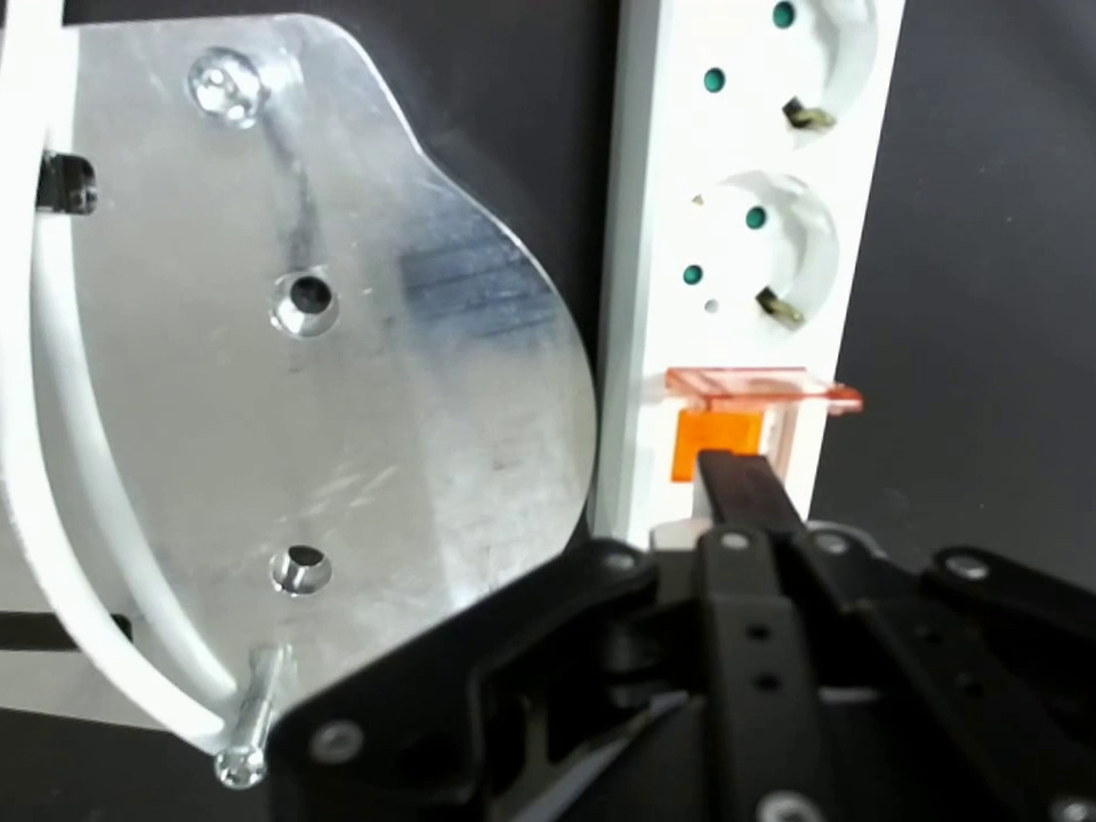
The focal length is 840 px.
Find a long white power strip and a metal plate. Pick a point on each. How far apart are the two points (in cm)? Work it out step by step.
Long white power strip: pixel (750, 75), depth: about 17.3 cm
Metal plate: pixel (380, 441), depth: about 20.8 cm
Difference in the image plane: about 11.4 cm
Depth difference = 20.8 - 17.3 = 3.5 cm
Total distance = sqrt(difference in the image plane^2 + depth difference^2) = sqrt(11.4^2 + 3.5^2) = 11.9 cm
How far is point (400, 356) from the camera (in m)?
0.200
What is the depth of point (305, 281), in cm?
19.0
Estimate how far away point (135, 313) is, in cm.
18.7
